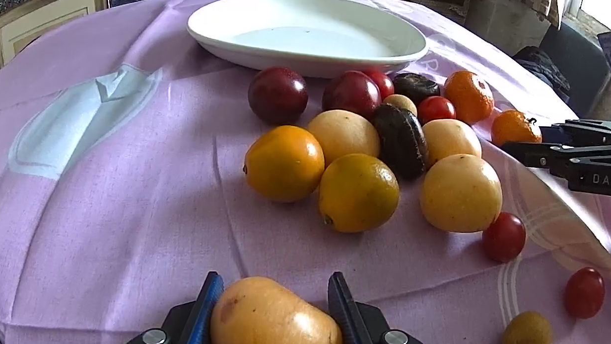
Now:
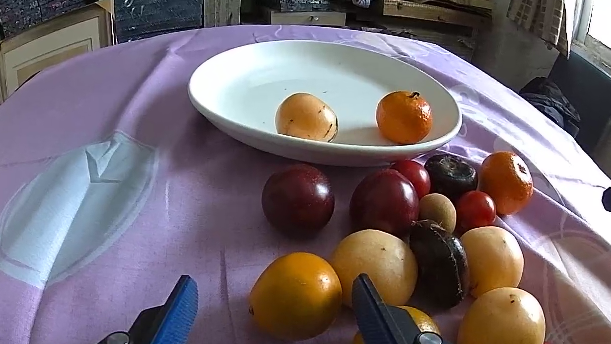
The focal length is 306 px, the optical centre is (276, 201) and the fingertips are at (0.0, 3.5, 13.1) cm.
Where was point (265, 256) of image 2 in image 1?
[249, 138]
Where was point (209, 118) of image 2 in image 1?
[205, 45]
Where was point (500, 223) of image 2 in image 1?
[459, 121]
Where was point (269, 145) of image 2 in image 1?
[256, 60]
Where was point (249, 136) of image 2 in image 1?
[239, 52]
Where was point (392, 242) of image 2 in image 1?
[355, 115]
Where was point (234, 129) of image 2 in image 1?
[226, 48]
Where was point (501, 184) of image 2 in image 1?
[461, 94]
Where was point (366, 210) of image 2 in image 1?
[334, 101]
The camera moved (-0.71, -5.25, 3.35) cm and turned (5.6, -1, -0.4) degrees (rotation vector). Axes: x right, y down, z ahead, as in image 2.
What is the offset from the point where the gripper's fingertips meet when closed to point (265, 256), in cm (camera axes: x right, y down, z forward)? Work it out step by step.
Same point in image 1: (249, 138)
Lens distortion: small
With the camera's turn undone = (249, 138) rotated by (-5.6, 1, 0.4) degrees = (255, 169)
Shift in y = 169 − 256 = -87 px
Pixels from centre = 169 − 201 = -32 px
Depth = (focal length × move down − pixels from centre × move ahead) ÷ shift = (306 × (-5.25) − (-32) × 3.35) ÷ (-87) = (-1606.5 − (-107.2)) ÷ (-87) = -1499.3 ÷ (-87) = 17.2 cm
Right of the camera = (x − centre x) × depth ÷ focal length = (265 − 276) × 17.2 ÷ 306 = -0.6 cm
Down from the camera = (y − centre y) × depth ÷ focal length = (256 − 201) × 17.2 ÷ 306 = 3.1 cm
From the fingertips = (right, down, depth) − fingertips = (-0.6, 3.1, 17.2) − (0.0, 3.5, 13.1) = (-0.6, -0.4, 4.1) cm
Would closing now pinch that exact spot? no
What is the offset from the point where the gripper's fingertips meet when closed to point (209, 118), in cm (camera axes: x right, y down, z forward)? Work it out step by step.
Same point in image 1: (205, 45)
Lens distortion: too large to triangulate
Estimated depth ≈ 20.6 cm
Right of the camera ≈ -4.7 cm
Down from the camera ≈ -5.9 cm
From the fingertips = (right, down, depth) − fingertips = (-4.7, -5.9, 20.6) − (0.0, 3.5, 13.1) = (-4.7, -9.4, 7.5) cm
Would closing now pinch that exact spot? no
